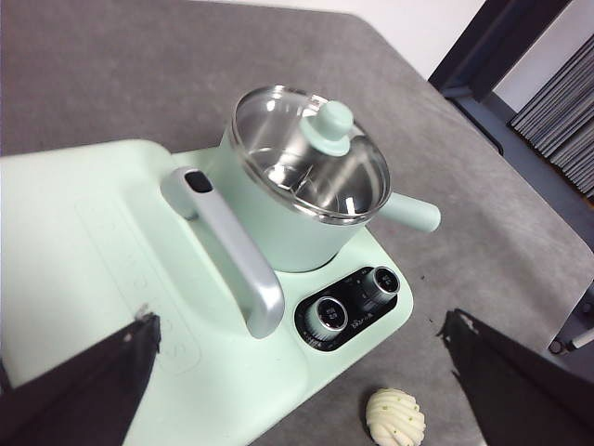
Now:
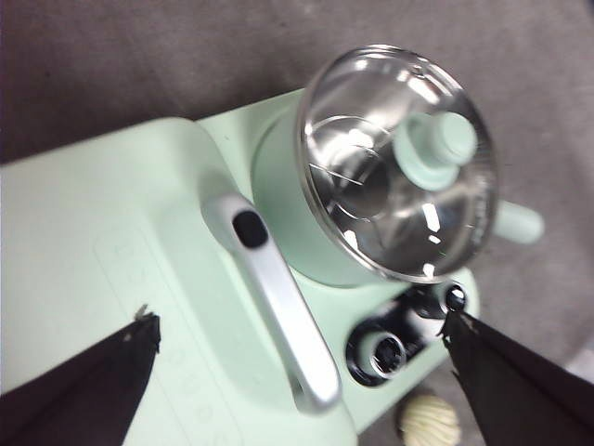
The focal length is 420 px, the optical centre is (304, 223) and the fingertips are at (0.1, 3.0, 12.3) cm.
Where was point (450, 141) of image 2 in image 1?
[335, 115]
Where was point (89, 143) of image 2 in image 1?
[75, 149]
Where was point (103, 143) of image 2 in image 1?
[86, 149]
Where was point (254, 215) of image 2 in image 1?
[202, 174]
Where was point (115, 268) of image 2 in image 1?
[91, 221]
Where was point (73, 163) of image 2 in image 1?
[63, 160]
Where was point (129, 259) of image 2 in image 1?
[103, 217]
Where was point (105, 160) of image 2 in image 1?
[88, 160]
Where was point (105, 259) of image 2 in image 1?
[84, 215]
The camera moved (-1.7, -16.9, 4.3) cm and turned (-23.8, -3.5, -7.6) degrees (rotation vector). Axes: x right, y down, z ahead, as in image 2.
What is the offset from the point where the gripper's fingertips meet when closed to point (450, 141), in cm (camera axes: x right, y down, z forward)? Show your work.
In image 1: (335, 115)
Lens distortion: small
Without the rotation = (335, 115) rotated by (23.8, 3.5, 7.6) degrees = (402, -100)
Disparity in y = -100 − 141 = -241 px
Pixels from centre = -100 − 223 = -323 px
Depth = (focal length × move down − pixels from centre × move ahead) ÷ disparity = (420 × (-16.9) − (-323) × 4.3) ÷ (-241) = (-7098 − (-1388.9)) ÷ (-241) = -5709.1 ÷ (-241) = 23.7 cm
Right of the camera = (x − centre x) × depth ÷ focal length = (450 − 304) × 23.7 ÷ 420 = 8.2 cm
Down from the camera = (y − centre y) × depth ÷ focal length = (141 − 223) × 23.7 ÷ 420 = -4.6 cm
From the fingertips = (right, down, depth) − fingertips = (8.2, -4.6, 23.7) − (0.1, 3.0, 12.3) = (8.1, -7.6, 11.4) cm
Between the fingers? no
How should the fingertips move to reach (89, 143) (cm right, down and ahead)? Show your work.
In image 1: (75, 149)
Lens distortion: small
Without the rotation = (75, 149) rotated by (23.8, 3.5, 7.6) degrees = (92, -87)
Disparity in y = -87 − 143 = -230 px
Pixels from centre = -87 − 223 = -310 px
Depth = (focal length × move down − pixels from centre × move ahead) ÷ disparity = (420 × (-16.9) − (-310) × 4.3) ÷ (-230) = (-7098 − (-1333)) ÷ (-230) = -5765 ÷ (-230) = 25.1 cm
Right of the camera ≈ -12.7 cm
Down from the camera ≈ -4.7 cm
From the fingertips = (right, down, depth) − fingertips = (-12.7, -4.7, 25.1) − (0.1, 3.0, 12.3) = (-12.8, -7.7, 12.8) cm
Between the fingers? no
